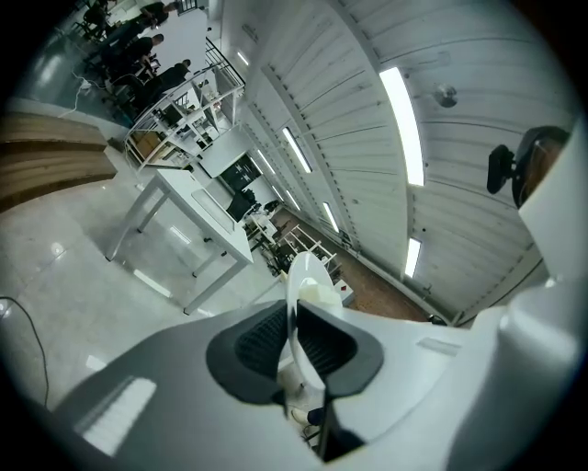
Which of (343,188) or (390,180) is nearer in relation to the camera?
(390,180)

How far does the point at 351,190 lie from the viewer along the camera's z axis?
8.630 feet

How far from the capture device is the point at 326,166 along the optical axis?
8.676 feet

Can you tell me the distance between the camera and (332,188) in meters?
2.901

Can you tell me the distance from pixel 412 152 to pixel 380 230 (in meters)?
2.057

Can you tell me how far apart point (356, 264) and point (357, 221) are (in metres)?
1.421

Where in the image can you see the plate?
[304, 271]

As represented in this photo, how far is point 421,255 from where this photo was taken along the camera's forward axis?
1851 mm

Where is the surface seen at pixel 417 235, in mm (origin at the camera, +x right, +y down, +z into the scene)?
(1938, 14, 1737)

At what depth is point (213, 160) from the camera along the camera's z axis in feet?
13.139

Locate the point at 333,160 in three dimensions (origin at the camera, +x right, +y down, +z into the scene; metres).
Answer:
(0.771, -1.395, 2.390)

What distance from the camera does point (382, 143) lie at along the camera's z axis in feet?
4.464

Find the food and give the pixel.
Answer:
(322, 296)

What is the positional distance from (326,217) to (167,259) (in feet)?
13.342

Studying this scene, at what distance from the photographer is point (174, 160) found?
1873mm

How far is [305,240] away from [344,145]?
314.6cm

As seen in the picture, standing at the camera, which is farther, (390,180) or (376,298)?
(376,298)

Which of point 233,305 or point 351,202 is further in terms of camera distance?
point 351,202

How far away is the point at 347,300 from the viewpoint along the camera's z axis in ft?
9.891
